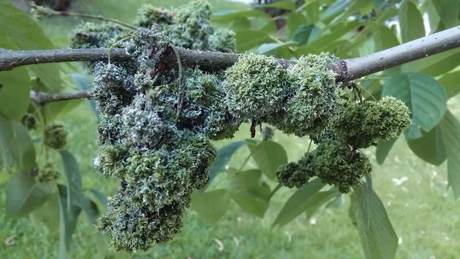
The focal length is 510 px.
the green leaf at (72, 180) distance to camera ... 44.2 cm
